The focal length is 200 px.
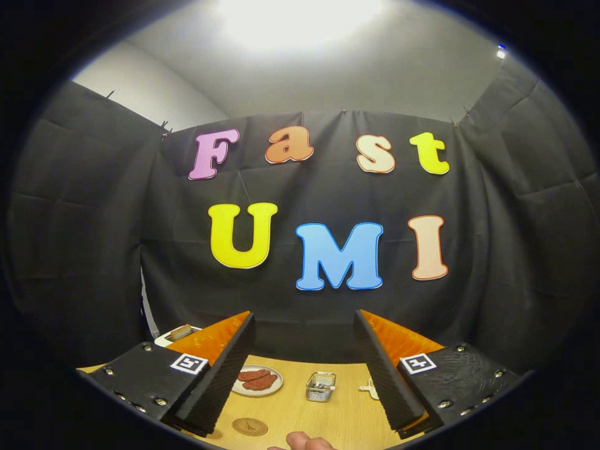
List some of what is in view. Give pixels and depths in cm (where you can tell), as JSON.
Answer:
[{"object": "pale wooden worktop", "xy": [341, 419]}, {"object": "little shiny metal basket-like holder", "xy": [320, 386], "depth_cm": 43.1}]

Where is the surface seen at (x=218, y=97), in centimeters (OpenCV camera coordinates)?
(-108.3, -191.8, 202.1)

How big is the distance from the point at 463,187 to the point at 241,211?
1010mm

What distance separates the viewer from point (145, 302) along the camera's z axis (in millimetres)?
895

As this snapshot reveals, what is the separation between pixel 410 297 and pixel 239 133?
3.860ft

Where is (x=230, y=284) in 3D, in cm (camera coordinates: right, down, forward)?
(-29.2, 28.3, 79.2)

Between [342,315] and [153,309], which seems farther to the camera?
[153,309]

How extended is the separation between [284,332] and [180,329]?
41.0cm

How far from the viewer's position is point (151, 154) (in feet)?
3.29

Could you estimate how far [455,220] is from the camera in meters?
0.69

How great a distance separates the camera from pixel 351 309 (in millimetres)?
700

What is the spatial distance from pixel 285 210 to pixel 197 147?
2.276 ft

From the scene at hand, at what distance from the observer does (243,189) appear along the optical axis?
86.2cm

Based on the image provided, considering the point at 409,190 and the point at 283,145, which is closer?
the point at 409,190

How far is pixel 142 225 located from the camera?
936 millimetres

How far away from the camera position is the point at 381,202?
29.88 inches

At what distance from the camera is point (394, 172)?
0.78m
